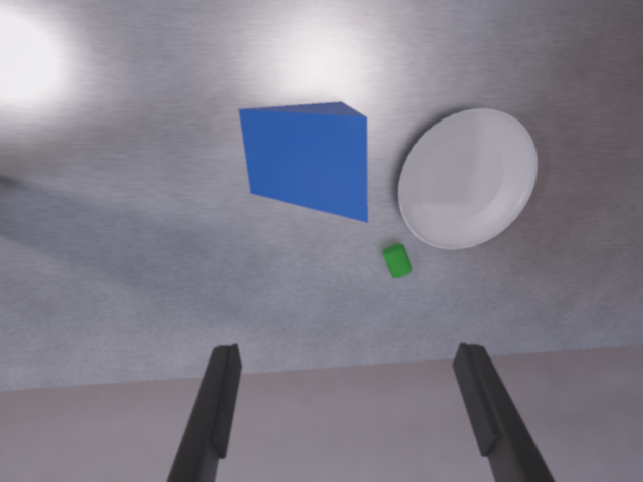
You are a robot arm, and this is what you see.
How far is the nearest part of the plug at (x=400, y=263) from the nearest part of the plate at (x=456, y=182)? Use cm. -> 2.2 centimetres
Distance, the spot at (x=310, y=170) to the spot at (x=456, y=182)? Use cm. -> 20.3 centimetres
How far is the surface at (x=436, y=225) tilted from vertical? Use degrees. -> 71°
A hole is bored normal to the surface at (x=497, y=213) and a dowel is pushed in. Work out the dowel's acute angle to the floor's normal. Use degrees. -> 23°
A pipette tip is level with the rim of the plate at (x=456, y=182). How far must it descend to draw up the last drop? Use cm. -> 1.8 centimetres
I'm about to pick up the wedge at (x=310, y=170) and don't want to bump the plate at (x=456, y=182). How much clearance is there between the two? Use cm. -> 6.1 centimetres
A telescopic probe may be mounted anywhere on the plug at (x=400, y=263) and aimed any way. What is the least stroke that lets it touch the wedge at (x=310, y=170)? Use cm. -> 10.4 centimetres
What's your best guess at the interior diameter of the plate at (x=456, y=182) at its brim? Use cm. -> 16.8 centimetres
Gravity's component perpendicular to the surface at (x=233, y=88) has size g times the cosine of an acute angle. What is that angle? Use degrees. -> 0°
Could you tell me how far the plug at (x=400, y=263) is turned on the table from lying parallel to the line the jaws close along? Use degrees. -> 66°
